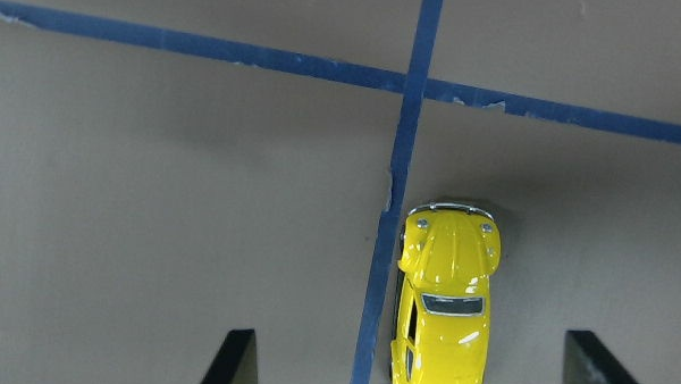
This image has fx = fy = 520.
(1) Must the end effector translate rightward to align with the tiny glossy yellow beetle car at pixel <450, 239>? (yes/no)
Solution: Yes.
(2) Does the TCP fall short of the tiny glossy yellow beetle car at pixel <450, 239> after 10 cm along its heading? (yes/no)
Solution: No.
